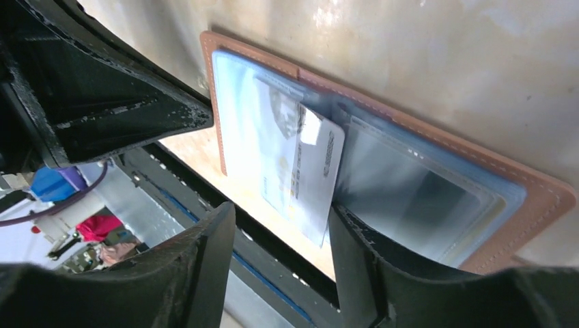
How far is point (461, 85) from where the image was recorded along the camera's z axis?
8.9 cm

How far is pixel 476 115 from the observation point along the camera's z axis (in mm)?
91

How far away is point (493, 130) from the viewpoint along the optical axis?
9.1 centimetres

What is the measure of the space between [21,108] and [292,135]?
0.392 feet

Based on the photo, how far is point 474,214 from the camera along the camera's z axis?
0.106 meters

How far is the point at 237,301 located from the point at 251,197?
0.298m

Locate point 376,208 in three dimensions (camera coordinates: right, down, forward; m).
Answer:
(0.039, 0.019, 0.133)

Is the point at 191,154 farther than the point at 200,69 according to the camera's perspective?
Yes

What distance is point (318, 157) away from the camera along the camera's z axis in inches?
5.36

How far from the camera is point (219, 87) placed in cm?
15.3

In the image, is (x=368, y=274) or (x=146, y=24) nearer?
(x=368, y=274)

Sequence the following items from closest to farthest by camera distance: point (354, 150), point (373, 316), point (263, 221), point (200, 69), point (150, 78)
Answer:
point (373, 316) < point (354, 150) < point (150, 78) < point (200, 69) < point (263, 221)

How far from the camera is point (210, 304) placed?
101 mm

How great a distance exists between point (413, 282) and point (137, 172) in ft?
1.318

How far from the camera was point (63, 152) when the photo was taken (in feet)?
0.478

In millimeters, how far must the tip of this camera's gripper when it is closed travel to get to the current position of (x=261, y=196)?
65

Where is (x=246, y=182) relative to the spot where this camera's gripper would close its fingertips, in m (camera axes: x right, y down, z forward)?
(-0.026, -0.010, 0.052)

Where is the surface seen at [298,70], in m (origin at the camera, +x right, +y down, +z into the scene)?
(0.003, -0.040, 0.123)

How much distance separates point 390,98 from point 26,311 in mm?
107

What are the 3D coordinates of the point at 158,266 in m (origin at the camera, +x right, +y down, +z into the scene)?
(-0.032, 0.024, 0.070)

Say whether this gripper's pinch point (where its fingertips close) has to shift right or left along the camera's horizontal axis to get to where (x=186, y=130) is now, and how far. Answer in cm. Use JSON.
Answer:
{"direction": "left", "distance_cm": 5.9}

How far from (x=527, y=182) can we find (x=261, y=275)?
0.273 metres

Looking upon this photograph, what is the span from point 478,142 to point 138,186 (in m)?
0.440

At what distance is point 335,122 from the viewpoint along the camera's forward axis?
121 mm

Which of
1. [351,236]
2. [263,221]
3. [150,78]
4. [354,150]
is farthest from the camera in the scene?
[263,221]

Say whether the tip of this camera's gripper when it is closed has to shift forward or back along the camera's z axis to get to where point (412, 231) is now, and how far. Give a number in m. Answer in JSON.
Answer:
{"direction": "back", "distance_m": 0.022}

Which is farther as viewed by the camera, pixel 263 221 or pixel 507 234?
pixel 263 221
